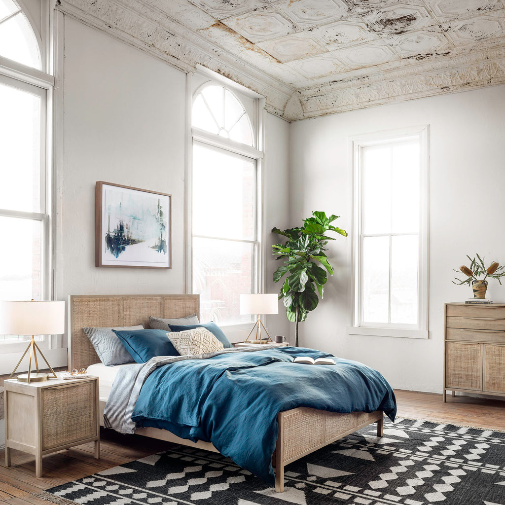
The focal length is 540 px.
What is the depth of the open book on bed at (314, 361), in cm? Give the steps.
Endpoints: (293, 359), (335, 362)
Real size ≈ 33.7 cm
Size in the image = √((335 − 293)² + (362 − 359)²) = 42 px
Depth = focal length × real size / size in the image = 540 × 33.7 / 42 = 433.3 cm
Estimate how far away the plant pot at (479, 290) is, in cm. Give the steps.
Endpoints: (479, 280), (479, 299)
Real size ≈ 21.6 cm
Size in the image = 299 − 280 = 19 px
Depth = focal length × real size / size in the image = 540 × 21.6 / 19 = 613.9 cm
